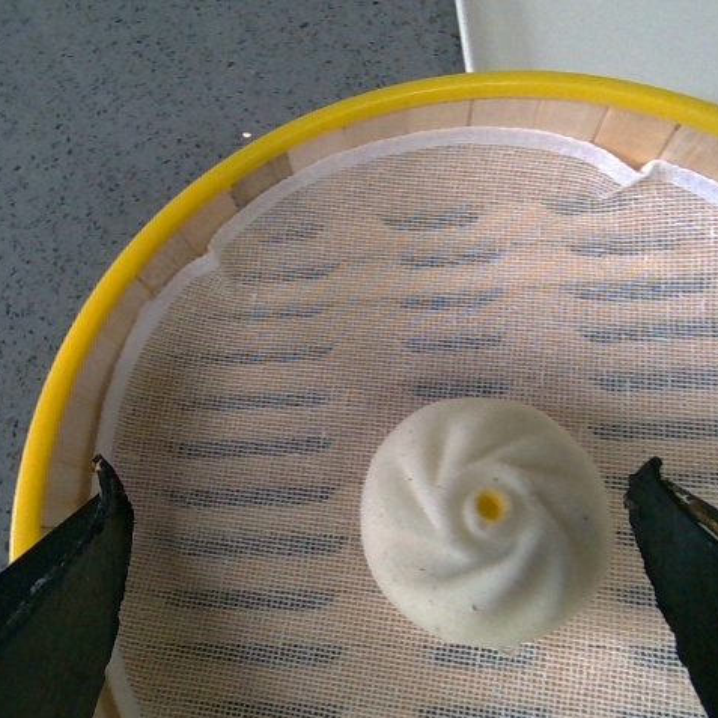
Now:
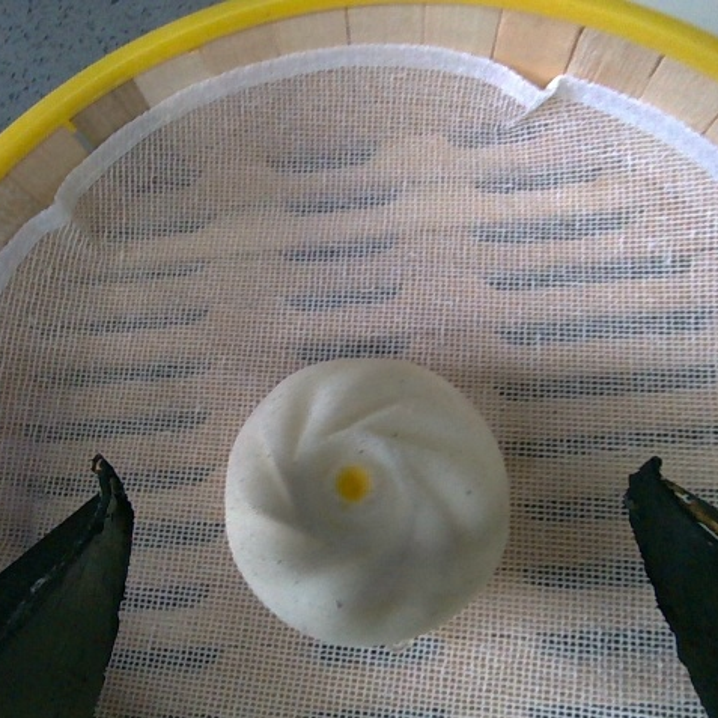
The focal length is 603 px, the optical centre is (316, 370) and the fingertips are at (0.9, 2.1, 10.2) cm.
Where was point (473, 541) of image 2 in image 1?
[588, 559]
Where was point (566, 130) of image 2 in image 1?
[655, 204]
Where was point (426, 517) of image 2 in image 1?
[551, 537]
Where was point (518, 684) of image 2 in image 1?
[613, 689]
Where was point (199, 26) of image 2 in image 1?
[349, 110]
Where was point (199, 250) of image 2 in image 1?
[323, 295]
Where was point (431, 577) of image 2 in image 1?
[553, 589]
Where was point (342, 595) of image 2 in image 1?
[477, 600]
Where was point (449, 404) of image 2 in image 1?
[561, 441]
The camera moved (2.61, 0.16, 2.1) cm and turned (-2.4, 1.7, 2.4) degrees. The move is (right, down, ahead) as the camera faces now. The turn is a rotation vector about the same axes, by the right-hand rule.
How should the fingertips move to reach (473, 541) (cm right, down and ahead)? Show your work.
Same point in image 1: (588, 559)
Lens distortion: small
With the camera's turn undone = (588, 559) rotated by (2.4, -1.7, -2.4) degrees = (571, 519)
Shift in x = 571 − 473 = 98 px
Pixels from centre = 571 − 316 = 255 px
Depth = (focal length × move right − pixels from centre × move ahead) ÷ shift = (603 × 2.61 − 255 × 2.1) ÷ 98 = (1573.83 − 535.5) ÷ 98 = 1038.33 ÷ 98 = 10.6 cm
Right of the camera = (x − centre x) × depth ÷ focal length = (473 − 316) × 10.6 ÷ 603 = 2.8 cm
Down from the camera = (y − centre y) × depth ÷ focal length = (541 − 370) × 10.6 ÷ 603 = 3.0 cm
Offset = (right, down, depth) − fingertips = (2.8, 3.0, 10.6) − (0.9, 2.1, 10.2) = (1.9, 0.9, 0.4) cm
Between the fingers? yes
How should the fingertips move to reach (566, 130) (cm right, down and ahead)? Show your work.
Same point in image 1: (655, 204)
Lens distortion: small
With the camera's turn undone = (655, 204) rotated by (2.4, -1.7, -2.4) degrees = (628, 166)
Shift in x = 628 − 566 = 62 px
Pixels from centre = 628 − 316 = 312 px
Depth = (focal length × move right − pixels from centre × move ahead) ÷ shift = (603 × 2.61 − 312 × 2.1) ÷ 62 = (1573.83 − 655.2) ÷ 62 = 918.63 ÷ 62 = 14.8 cm
Right of the camera = (x − centre x) × depth ÷ focal length = (566 − 316) × 14.8 ÷ 603 = 6.1 cm
Down from the camera = (y − centre y) × depth ÷ focal length = (130 − 370) × 14.8 ÷ 603 = -5.9 cm
Offset = (right, down, depth) − fingertips = (6.1, -5.9, 14.8) − (0.9, 2.1, 10.2) = (5.2, -8.0, 4.6) cm
Between the fingers? no
